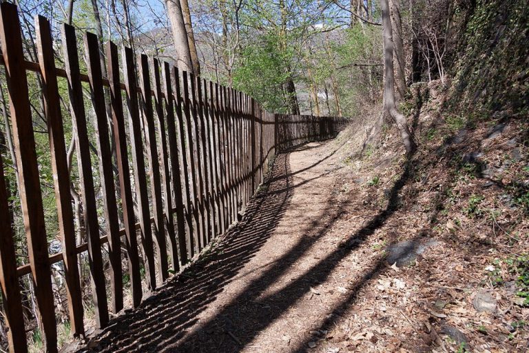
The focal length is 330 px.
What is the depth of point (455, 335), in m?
2.428
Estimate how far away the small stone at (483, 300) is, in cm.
265.6
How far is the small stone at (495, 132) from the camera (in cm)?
439.1
